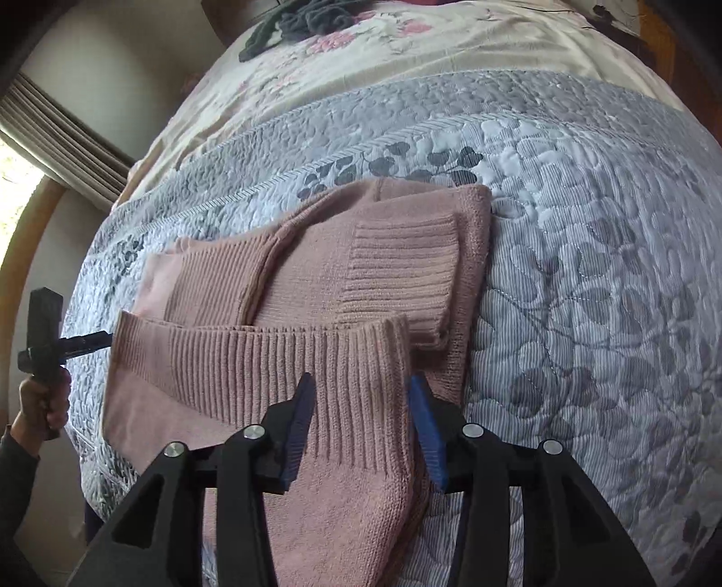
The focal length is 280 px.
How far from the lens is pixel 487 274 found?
0.159m

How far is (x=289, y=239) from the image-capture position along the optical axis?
0.237 metres

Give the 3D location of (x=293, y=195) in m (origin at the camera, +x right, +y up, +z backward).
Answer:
(-0.076, 0.126, -0.291)

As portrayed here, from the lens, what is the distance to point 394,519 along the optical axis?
0.112m

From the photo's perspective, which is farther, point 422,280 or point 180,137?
point 180,137

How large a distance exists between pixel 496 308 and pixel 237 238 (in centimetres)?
25.4

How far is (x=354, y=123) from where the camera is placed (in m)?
0.290

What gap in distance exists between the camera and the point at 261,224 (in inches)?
11.77

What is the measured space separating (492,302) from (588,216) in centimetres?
9.9

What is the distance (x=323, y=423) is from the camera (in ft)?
0.474

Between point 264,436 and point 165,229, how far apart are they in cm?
53.4

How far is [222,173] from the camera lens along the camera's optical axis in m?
0.417

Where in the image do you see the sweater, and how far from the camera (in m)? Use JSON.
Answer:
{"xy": [315, 280], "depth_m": 0.206}

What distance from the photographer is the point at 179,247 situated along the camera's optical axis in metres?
0.355

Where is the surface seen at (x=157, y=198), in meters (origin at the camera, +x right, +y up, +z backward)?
(-0.454, 0.242, -0.461)

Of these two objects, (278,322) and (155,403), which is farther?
(155,403)

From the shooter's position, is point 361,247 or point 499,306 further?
point 361,247

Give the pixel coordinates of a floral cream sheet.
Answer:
[406, 45]

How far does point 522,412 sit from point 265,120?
0.544 m
